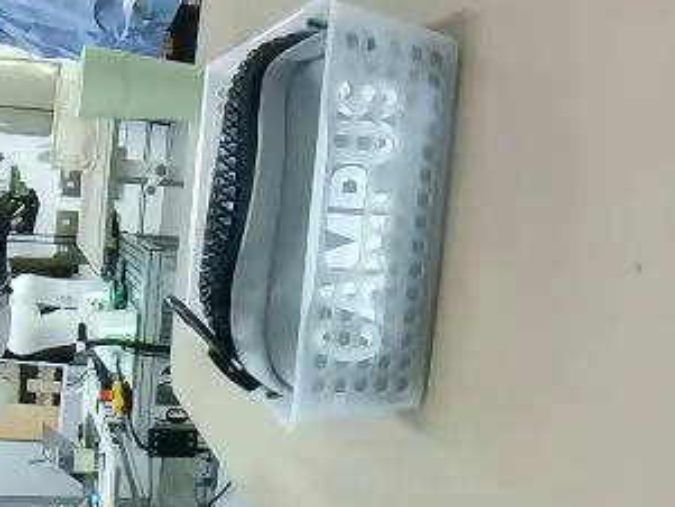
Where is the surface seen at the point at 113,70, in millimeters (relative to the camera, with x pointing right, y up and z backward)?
(-237, 198, -840)

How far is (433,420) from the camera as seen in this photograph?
0.449m

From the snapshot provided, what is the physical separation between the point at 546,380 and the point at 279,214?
0.158m

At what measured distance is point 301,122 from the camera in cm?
41.5

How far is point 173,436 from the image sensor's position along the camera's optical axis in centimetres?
209.8

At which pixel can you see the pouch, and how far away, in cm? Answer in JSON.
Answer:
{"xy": [276, 223], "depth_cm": 41.6}

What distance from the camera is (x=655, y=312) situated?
27.8 cm

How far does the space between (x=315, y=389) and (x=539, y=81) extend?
0.585ft

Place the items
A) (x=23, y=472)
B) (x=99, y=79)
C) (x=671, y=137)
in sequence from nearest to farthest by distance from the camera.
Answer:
(x=671, y=137) → (x=99, y=79) → (x=23, y=472)

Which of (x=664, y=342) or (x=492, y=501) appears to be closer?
(x=664, y=342)

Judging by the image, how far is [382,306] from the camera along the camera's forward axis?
1.334ft

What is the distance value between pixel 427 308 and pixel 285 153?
0.353ft

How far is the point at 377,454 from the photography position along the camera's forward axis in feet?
1.666

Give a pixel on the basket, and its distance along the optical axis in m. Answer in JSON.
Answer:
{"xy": [400, 189], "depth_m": 0.403}

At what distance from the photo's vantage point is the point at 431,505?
1.460 feet

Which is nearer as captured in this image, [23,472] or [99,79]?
[99,79]

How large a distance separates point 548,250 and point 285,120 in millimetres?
150

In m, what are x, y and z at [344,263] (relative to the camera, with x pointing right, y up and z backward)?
(0.003, -0.005, -0.393)

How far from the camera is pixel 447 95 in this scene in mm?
412
